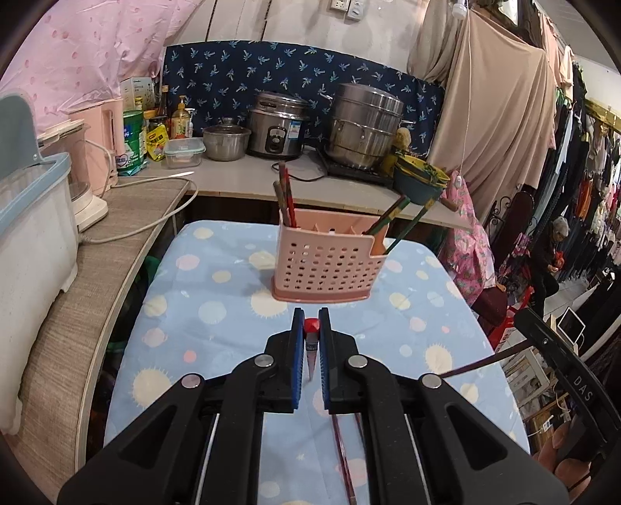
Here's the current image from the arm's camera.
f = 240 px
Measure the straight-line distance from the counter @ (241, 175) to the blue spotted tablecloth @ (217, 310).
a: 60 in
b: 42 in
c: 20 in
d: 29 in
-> c: 20 in
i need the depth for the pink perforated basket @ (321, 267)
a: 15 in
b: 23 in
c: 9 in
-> a: 15 in
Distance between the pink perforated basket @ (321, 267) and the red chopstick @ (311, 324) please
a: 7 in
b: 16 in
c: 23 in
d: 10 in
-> d: 10 in
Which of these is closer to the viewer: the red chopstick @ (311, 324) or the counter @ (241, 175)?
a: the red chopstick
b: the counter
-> a: the red chopstick
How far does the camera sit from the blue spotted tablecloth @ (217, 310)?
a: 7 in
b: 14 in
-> b: 14 in
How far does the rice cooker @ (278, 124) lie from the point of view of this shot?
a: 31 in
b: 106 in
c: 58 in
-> a: 31 in
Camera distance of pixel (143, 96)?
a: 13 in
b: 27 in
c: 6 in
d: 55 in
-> b: 27 in
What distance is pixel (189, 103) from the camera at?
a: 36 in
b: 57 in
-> a: 36 in
